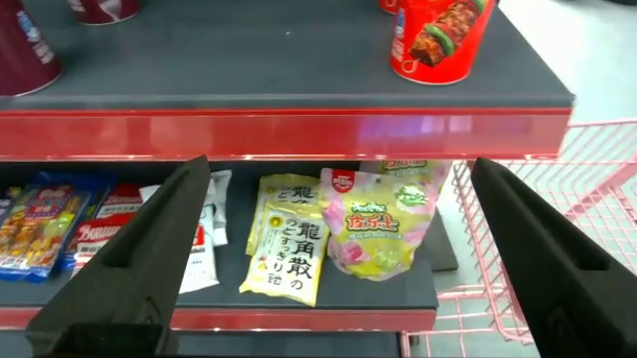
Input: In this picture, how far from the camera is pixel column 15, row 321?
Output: Roughly 23.1 inches.
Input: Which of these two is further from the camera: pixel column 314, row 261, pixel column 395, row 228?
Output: Farther: pixel column 314, row 261
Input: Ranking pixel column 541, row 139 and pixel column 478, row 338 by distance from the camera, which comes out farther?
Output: That would be pixel column 478, row 338.
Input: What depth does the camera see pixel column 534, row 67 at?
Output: About 11.0 inches.
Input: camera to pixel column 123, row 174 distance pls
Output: 29.5 inches.
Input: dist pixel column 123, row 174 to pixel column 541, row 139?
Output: Close to 30.3 inches.
